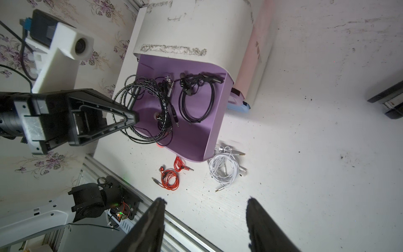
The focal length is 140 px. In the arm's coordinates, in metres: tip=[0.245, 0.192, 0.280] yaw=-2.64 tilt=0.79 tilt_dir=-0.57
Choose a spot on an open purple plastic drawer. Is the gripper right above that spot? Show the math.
Open purple plastic drawer: pixel (215, 122)
Where the gripper would land: (253, 171)
Offset right in the image ≈ -0.025 m
Offset up in the image ≈ 0.077 m
Image right, in the arm's axes = (cos(yaw), sin(yaw)) = (cos(-2.64), sin(-2.64)) = (-0.877, -0.481)
Image up, in the arm's axes = (-sin(yaw), cos(yaw)) = (0.481, -0.877)
Move = offset right · image right + offset up · image up = -0.025 · (-0.877, -0.481) + 0.077 · (0.481, -0.877) = (0.059, -0.056) m
New position = tip + move = (0.245, 0.192) + (0.059, -0.056) = (0.304, 0.136) m
Distance to move = √(0.059² + (-0.056)²) = 0.081 m
Lined up (within 0.02 m)? 0.081 ≥ 0.02, so no
